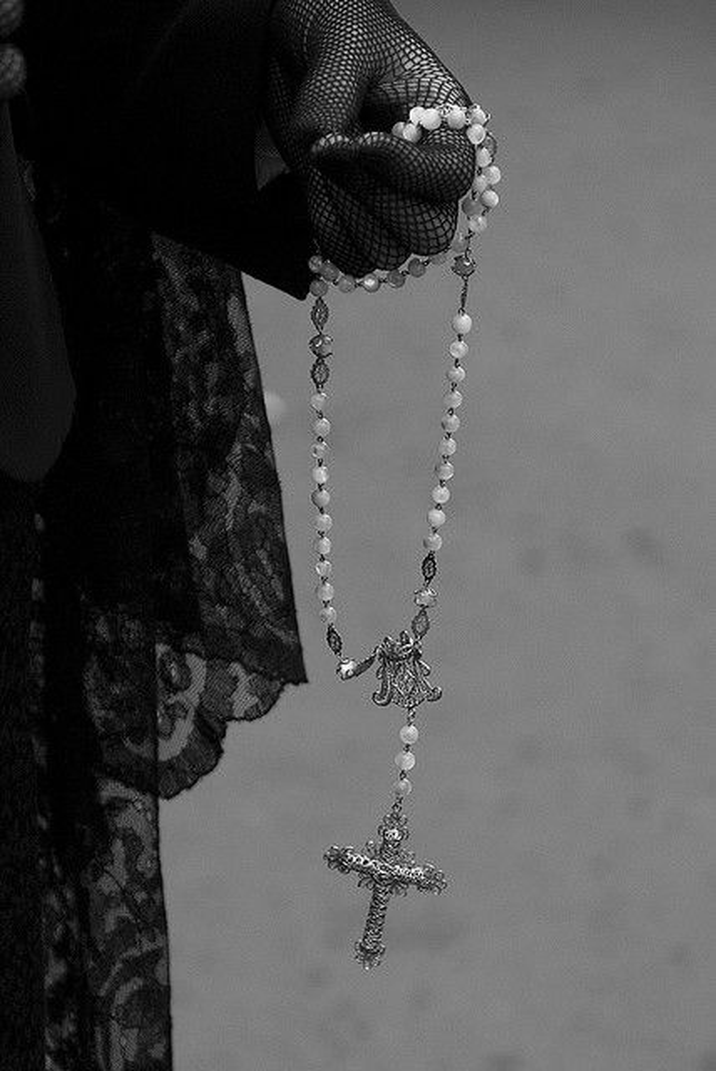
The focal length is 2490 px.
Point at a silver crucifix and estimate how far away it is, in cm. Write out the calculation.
Pixel: (383, 879)
Opposite edges: (367, 969), (397, 810)
Apparent span = √((397 - 367)² + (969 - 810)²) = 162 px
Physical span ≈ 6.7 cm
Distance from the camera = focal length · physical span / apparent span = 2490 · 6.7 / 162 = 103.0 cm
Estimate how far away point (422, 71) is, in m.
0.83
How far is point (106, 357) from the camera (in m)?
0.91
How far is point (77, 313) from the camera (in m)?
0.91
